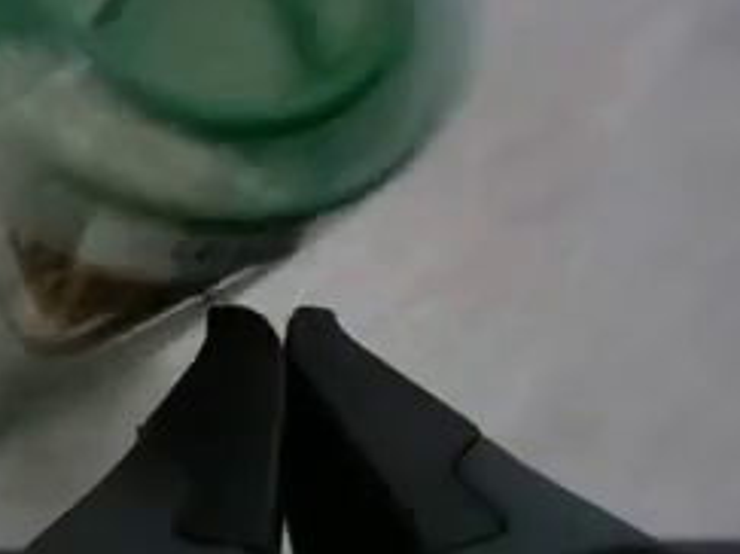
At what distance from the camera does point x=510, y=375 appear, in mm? 228 mm
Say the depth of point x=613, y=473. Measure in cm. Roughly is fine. 23 cm
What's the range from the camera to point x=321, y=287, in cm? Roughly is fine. 21 cm
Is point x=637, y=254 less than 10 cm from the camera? no
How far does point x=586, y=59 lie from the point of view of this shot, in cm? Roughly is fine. 27 cm
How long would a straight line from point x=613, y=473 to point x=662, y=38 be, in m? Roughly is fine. 0.13 m
